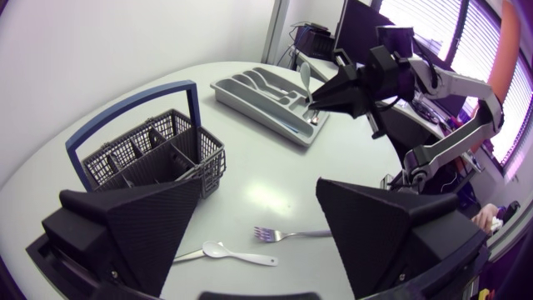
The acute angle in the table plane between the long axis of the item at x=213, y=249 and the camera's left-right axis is 8 degrees.
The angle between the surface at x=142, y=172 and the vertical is 3 degrees.
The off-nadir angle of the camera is 46 degrees.
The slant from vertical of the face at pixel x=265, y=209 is 90 degrees.
